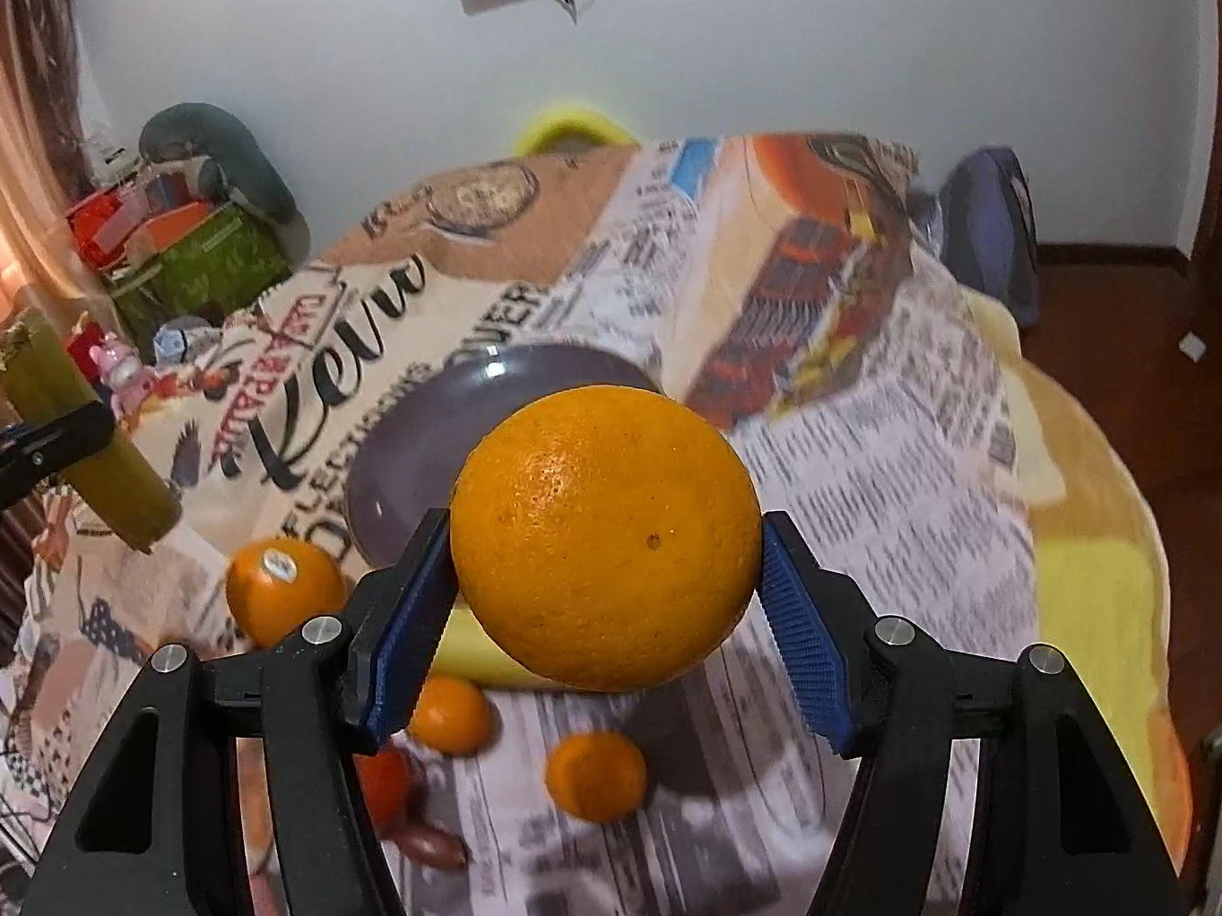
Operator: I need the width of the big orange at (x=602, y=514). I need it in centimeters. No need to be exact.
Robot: 6cm
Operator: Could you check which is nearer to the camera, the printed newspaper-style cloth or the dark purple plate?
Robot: The dark purple plate
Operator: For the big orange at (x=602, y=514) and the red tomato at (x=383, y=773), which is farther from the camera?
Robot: The red tomato
